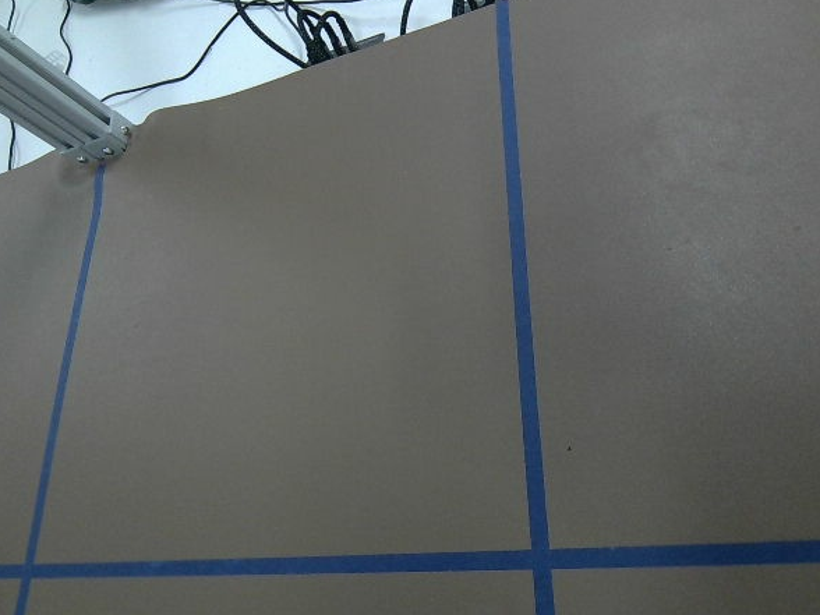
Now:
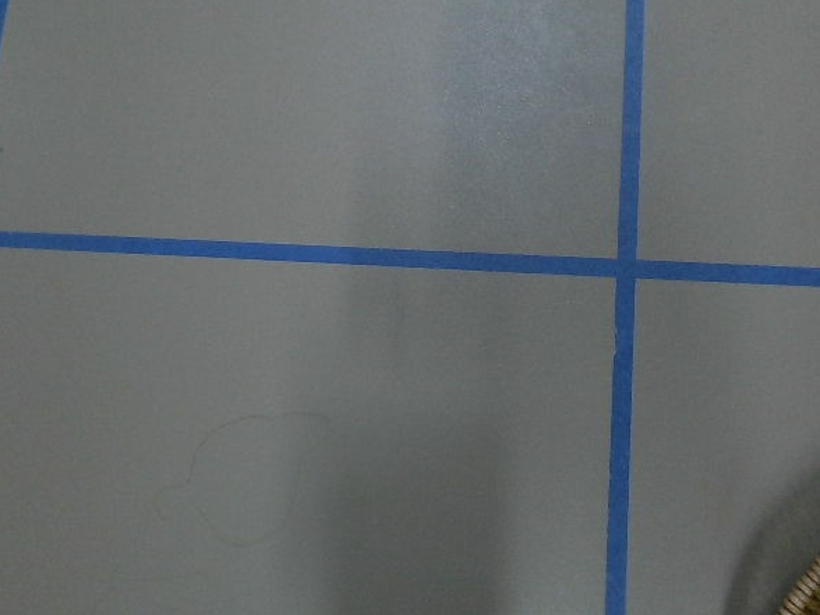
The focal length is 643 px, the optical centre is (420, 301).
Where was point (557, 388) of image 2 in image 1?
out of view
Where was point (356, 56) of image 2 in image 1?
out of view
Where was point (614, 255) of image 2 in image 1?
out of view
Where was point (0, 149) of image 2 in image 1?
[566, 448]
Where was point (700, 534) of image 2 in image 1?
out of view
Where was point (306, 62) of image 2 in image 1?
out of view
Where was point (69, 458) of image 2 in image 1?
out of view
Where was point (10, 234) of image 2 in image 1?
[609, 551]
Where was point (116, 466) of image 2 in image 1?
out of view
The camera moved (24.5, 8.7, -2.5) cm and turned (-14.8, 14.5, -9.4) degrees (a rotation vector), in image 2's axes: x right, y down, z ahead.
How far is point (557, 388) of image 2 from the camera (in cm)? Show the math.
Same point in image 1: out of view, so can't triangulate
Estimated depth ≈ 34.2 cm
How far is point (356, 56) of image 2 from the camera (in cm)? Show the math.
Same point in image 1: out of view, so can't triangulate
Estimated depth ≈ 38.4 cm
